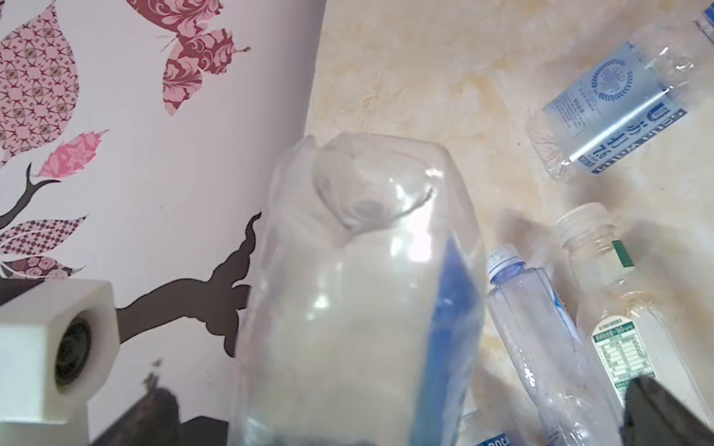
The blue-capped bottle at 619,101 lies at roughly 311 millimeters from the camera.
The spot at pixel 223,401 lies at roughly 807 millimeters from the camera.
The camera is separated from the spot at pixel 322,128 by 673 millimeters.
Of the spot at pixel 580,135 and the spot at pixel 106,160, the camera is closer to the spot at pixel 580,135.
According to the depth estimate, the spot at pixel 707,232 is 321 millimeters from the camera.
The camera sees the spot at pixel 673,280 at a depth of 339 millimeters.
